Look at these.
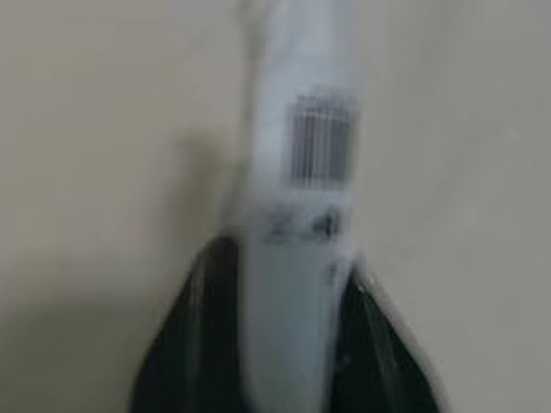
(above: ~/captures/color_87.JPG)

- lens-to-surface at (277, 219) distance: 3.0 inches
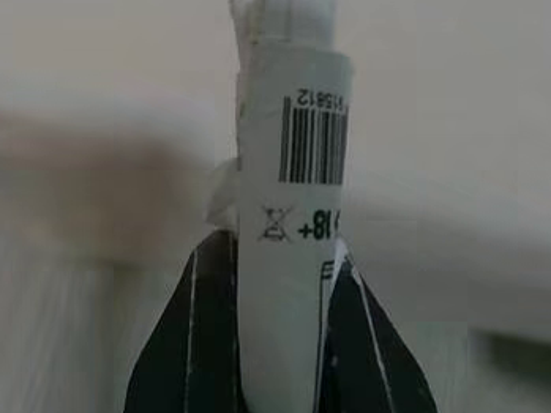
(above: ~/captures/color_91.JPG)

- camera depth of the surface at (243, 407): 2.9 inches
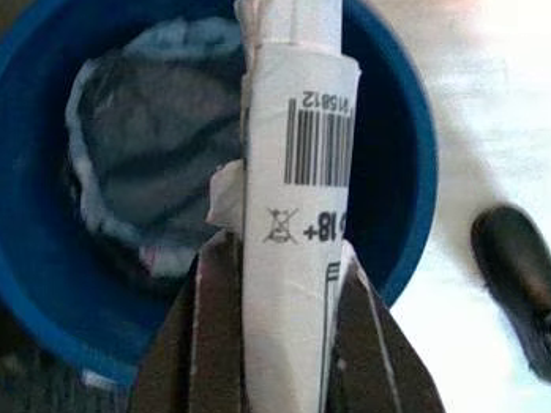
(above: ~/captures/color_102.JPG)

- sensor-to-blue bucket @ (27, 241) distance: 16.3 inches
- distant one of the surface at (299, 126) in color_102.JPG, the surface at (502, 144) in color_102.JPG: The surface at (502, 144) in color_102.JPG
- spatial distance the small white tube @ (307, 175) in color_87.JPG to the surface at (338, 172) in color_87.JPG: 0.2 inches
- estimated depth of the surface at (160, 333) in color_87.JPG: 3.0 inches
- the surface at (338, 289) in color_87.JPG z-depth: 3.0 inches
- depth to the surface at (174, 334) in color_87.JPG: 2.9 inches
